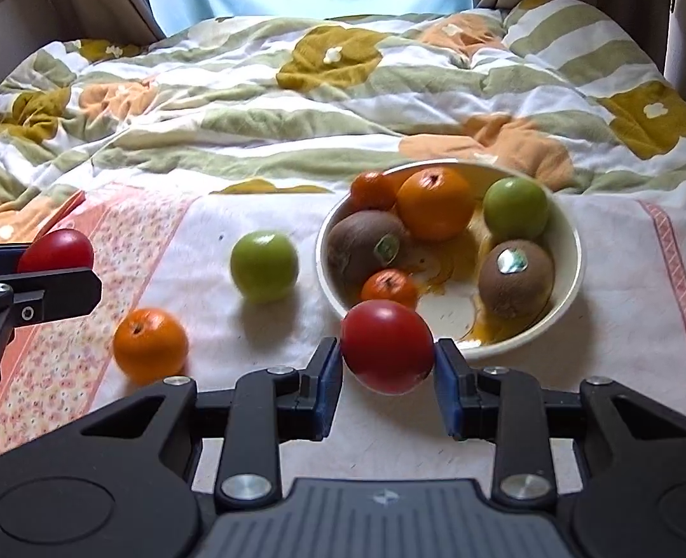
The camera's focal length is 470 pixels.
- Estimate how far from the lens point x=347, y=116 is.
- Close to 34.1 inches.
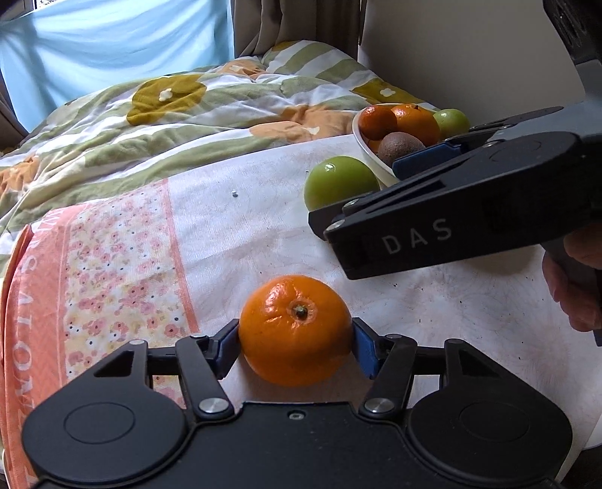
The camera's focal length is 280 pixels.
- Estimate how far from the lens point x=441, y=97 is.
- Close to 33.8 inches.
